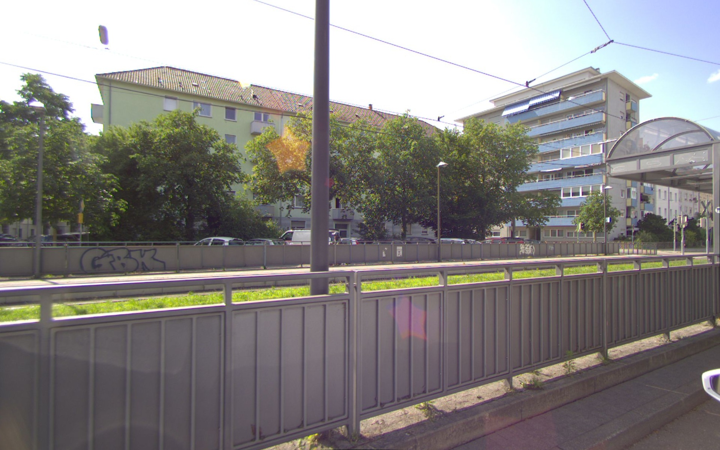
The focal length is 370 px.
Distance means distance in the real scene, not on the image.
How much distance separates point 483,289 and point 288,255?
739cm

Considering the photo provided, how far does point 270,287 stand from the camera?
10.0 meters

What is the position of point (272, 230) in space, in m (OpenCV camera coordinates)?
(-6.43, 0.15, 26.17)

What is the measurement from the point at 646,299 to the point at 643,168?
3.02m

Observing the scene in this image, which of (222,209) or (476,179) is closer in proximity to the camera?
(222,209)

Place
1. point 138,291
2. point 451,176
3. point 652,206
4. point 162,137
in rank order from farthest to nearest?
point 652,206 → point 451,176 → point 162,137 → point 138,291

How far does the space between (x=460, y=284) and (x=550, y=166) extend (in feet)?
171

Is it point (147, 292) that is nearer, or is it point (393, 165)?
point (147, 292)

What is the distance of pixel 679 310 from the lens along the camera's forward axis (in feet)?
15.1

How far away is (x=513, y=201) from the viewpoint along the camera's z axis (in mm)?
32000

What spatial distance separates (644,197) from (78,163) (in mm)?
77357

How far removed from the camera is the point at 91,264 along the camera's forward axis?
10.8m

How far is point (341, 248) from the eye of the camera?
15124mm

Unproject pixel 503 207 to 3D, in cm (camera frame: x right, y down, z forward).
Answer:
(1222, -166, 3208)

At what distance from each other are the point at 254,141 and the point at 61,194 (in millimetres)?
12762

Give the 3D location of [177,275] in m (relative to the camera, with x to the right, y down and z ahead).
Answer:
(-4.90, 1.23, 9.80)

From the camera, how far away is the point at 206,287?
10071 mm

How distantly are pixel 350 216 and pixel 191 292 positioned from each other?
3569 centimetres

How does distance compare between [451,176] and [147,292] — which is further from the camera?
[451,176]

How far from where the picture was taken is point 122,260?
36.8 feet

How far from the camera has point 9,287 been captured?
26.5 ft

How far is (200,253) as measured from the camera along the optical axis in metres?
12.3

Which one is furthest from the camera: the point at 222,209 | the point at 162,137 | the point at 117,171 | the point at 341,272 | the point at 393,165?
the point at 393,165
